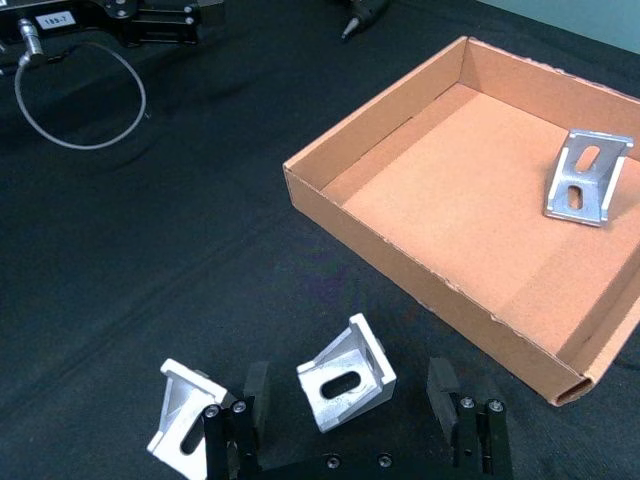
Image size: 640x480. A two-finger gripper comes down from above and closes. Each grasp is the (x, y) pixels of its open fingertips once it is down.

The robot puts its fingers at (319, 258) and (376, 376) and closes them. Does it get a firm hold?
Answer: No

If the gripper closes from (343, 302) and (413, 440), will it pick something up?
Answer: Yes

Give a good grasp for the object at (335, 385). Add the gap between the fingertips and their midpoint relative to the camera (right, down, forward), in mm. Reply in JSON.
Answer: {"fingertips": [[299, 325], [428, 419]], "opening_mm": 80, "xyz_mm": [20, 66, 202]}

